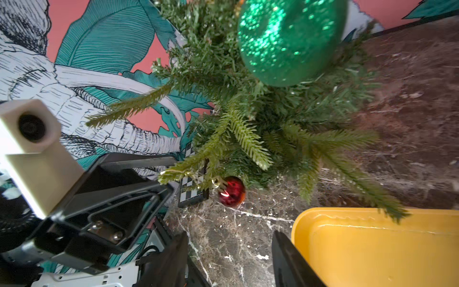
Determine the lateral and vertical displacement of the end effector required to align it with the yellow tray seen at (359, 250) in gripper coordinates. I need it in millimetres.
Right 219 millimetres; down 174 millimetres
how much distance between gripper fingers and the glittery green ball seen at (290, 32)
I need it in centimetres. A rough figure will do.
11 centimetres
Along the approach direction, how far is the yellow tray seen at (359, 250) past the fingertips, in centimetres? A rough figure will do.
11 centimetres
